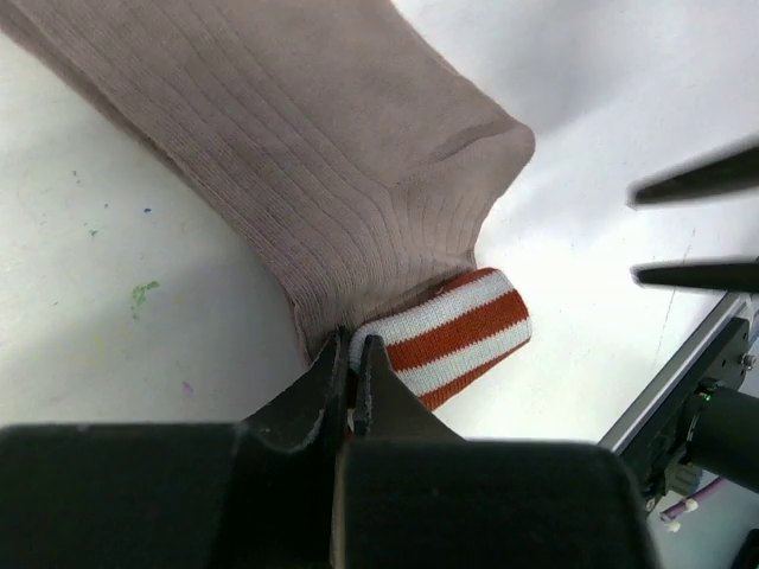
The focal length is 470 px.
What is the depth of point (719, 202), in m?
0.326
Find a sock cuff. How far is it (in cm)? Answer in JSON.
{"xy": [446, 340], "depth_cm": 15.2}
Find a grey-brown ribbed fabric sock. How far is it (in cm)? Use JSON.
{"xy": [359, 162], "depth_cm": 14.1}
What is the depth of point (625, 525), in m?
0.030
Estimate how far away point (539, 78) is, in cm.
18.8
